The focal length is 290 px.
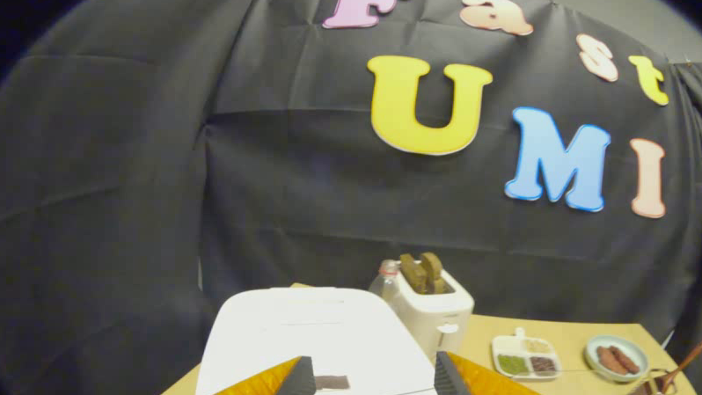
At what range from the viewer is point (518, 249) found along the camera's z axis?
0.719 m

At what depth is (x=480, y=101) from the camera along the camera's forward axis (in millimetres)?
712

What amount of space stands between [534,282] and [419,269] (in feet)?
1.548

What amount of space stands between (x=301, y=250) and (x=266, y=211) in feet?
0.572

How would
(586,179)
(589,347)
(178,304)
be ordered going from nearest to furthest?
(589,347) → (586,179) → (178,304)

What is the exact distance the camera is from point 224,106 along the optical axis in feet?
2.790

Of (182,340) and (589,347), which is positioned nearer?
(589,347)

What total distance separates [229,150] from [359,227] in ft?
1.677

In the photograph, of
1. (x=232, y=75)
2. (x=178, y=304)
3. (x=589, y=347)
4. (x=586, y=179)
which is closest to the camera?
(x=589, y=347)

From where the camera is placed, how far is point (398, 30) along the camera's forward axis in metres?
0.736

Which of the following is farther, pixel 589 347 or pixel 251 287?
pixel 251 287

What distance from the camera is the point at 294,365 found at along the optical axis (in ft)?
0.384

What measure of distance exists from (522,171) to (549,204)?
144 millimetres

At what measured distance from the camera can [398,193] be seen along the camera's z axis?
30.68 inches

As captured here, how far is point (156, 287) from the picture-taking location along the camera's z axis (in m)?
0.657

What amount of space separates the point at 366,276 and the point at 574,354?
26.31 inches

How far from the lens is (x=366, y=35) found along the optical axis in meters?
0.757

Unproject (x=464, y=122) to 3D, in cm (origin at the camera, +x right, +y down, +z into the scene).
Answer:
(31.0, -25.1, 72.5)

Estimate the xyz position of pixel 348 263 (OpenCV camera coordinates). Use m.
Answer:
(-0.008, 0.224, 0.819)

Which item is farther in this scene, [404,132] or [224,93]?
[224,93]

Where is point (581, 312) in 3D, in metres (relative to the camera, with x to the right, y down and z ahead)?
(0.821, 0.428, 0.660)

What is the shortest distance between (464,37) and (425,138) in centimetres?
42.2

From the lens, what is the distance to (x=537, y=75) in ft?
2.164
